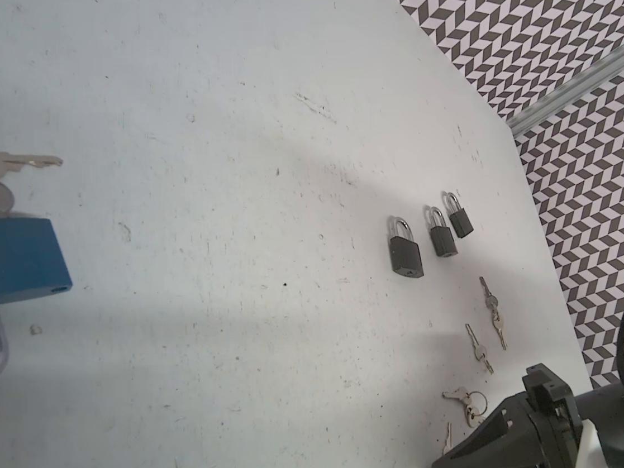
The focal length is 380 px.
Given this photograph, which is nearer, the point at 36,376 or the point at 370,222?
the point at 36,376

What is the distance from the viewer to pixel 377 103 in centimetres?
40.2

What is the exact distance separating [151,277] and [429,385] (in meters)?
0.200

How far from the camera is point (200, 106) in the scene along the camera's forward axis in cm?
25.0

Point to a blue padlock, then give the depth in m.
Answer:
[8, 261], 0.159 m

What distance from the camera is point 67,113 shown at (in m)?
0.202

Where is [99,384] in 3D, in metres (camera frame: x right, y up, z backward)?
(-0.074, -0.053, -0.161)

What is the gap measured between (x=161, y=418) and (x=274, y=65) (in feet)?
0.783

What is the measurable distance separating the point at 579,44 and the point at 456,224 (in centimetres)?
54.8

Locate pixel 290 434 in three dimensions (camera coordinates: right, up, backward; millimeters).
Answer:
(-10, -96, -192)

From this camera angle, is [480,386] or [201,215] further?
[480,386]

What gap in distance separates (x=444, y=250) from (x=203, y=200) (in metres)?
0.230

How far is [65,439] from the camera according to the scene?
0.148 m

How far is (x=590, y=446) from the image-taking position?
160 mm

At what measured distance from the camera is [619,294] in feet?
1.974

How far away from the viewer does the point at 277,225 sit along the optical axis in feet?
0.812

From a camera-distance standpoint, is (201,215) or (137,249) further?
(201,215)

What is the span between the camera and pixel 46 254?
16.5 cm
